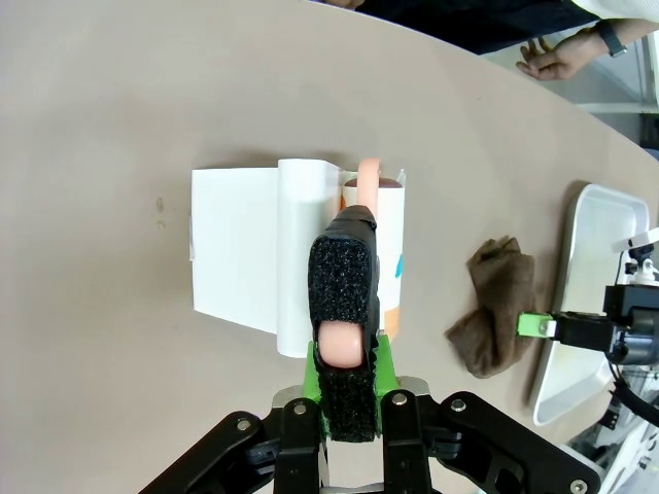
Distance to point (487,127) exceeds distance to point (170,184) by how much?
about 10.3 centimetres

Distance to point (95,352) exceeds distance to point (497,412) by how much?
about 14.5 centimetres

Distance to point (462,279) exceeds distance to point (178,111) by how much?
about 14.0 centimetres

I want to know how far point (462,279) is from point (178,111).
about 30.6 centimetres

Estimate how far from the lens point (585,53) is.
about 40.0 centimetres

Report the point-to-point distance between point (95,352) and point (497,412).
about 27.8 centimetres

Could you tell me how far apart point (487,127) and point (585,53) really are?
about 28.2 centimetres

